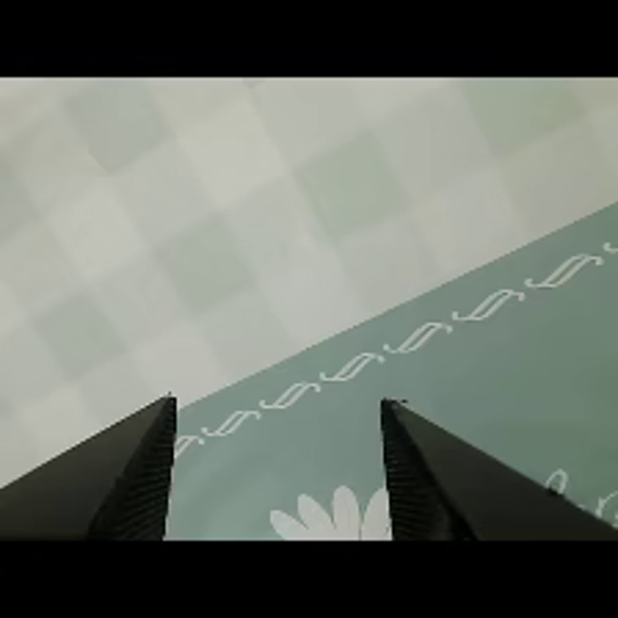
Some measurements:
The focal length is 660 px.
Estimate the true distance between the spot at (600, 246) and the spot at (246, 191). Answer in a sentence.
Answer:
It comes to 157 mm.
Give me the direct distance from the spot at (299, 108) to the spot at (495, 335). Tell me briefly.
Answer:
Roughly 136 mm.
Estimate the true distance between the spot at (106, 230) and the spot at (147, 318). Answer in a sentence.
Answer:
My estimate is 48 mm.
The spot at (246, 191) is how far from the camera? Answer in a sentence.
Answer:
The camera is 304 mm from the spot at (246, 191).
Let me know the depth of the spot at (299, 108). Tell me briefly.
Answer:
Estimated at 290 mm.
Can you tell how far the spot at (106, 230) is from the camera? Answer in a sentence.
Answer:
The depth is 321 mm.
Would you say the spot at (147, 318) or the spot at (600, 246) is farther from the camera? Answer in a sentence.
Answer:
That would be the spot at (147, 318).
